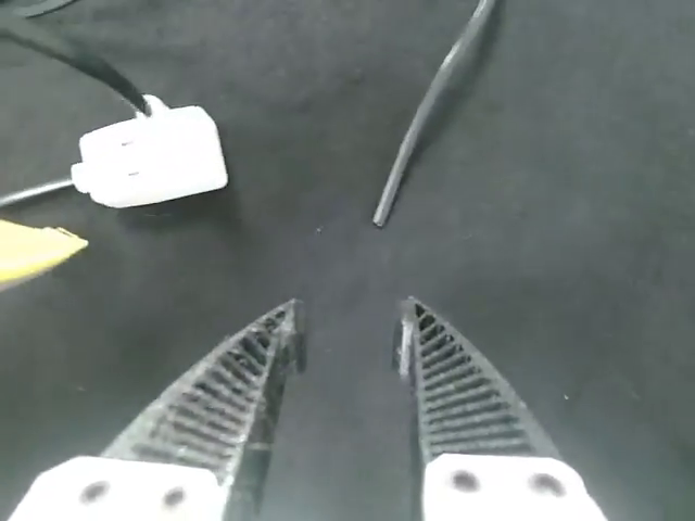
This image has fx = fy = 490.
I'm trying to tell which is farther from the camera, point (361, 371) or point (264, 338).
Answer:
Of point (361, 371) and point (264, 338), the more remote from the camera is point (361, 371).
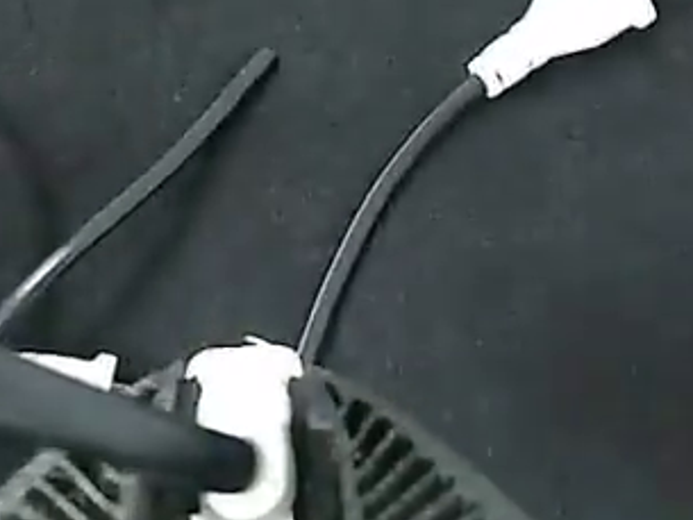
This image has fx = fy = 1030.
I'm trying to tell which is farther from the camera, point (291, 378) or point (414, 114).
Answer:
Of point (291, 378) and point (414, 114), the more remote from the camera is point (414, 114).
